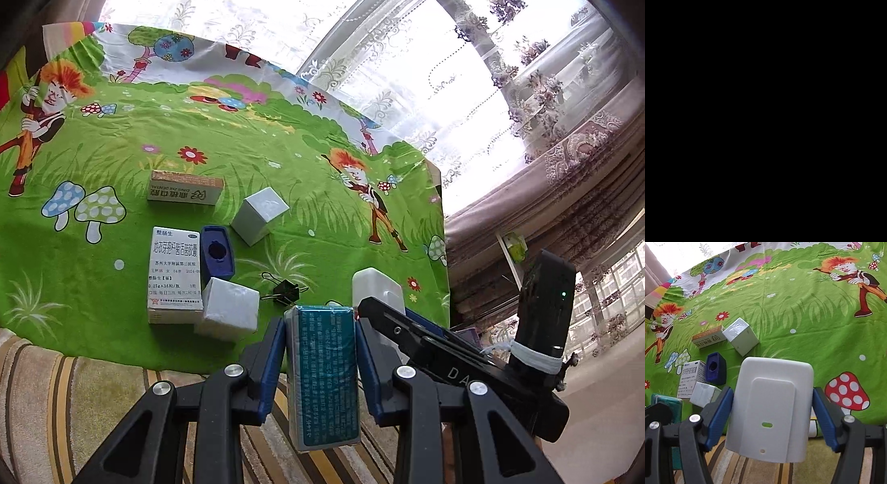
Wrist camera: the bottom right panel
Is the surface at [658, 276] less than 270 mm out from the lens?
nope
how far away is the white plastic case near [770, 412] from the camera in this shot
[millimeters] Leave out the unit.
102
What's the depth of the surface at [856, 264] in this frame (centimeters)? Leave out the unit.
28.6
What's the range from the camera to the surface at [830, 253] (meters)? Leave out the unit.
0.339
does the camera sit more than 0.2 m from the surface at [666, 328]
yep
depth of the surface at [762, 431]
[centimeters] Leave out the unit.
9.7
